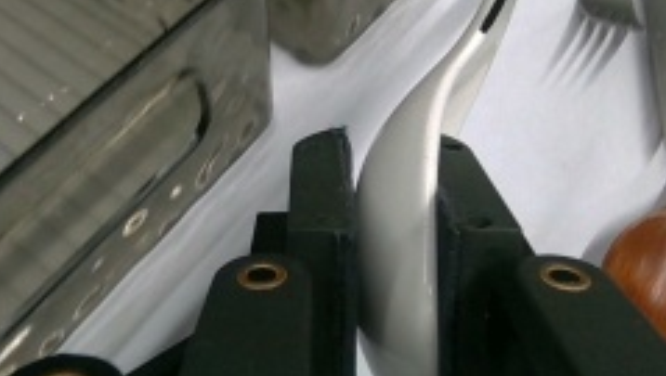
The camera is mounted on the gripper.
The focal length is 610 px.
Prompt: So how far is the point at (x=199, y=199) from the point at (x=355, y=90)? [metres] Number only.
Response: 0.071

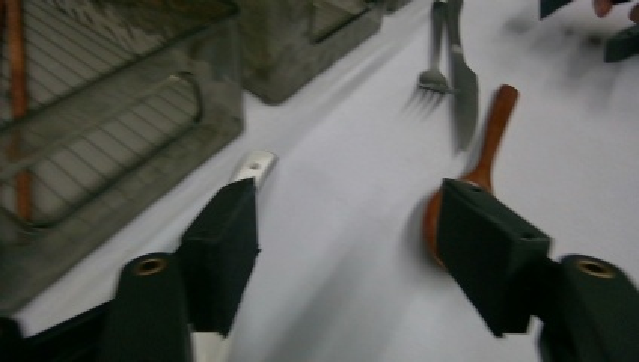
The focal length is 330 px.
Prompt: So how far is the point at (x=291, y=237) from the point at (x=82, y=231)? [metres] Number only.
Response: 0.092

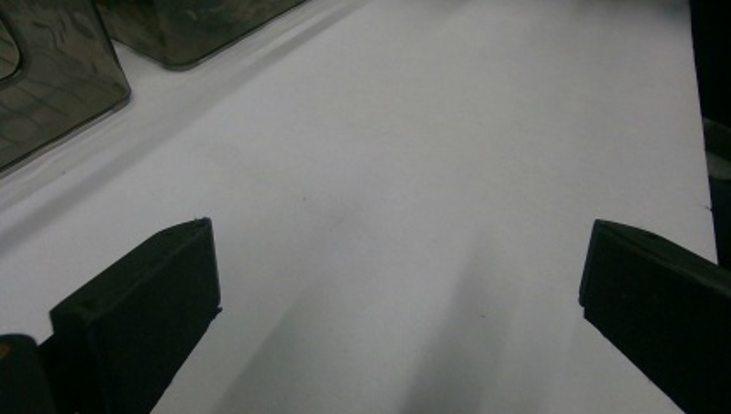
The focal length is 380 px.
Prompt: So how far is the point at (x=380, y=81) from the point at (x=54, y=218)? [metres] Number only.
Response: 0.162

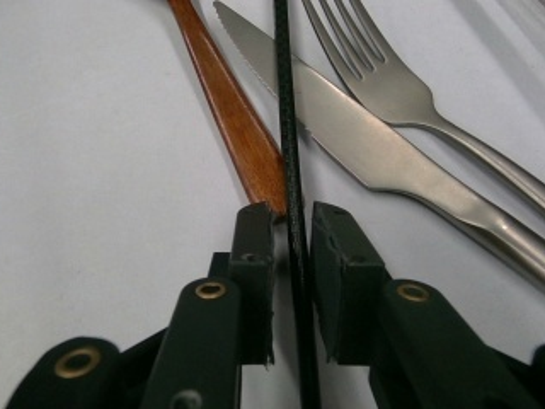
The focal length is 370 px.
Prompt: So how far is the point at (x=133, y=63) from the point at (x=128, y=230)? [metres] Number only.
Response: 0.070

